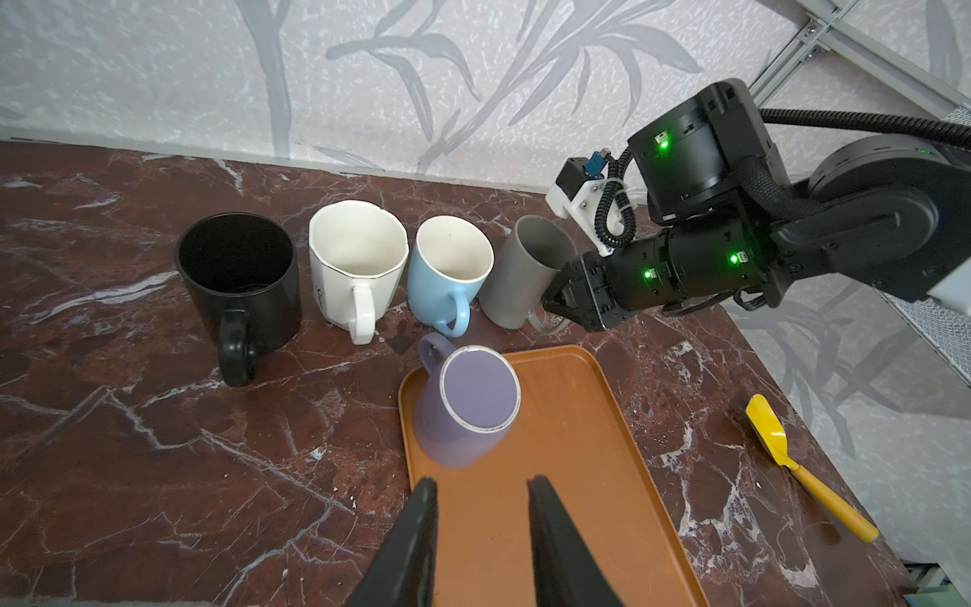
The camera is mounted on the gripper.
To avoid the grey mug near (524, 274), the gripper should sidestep left.
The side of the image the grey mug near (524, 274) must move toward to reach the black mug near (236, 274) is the left.
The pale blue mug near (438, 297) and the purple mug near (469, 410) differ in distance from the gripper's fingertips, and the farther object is the pale blue mug.
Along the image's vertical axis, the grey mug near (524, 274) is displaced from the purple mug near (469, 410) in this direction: up.
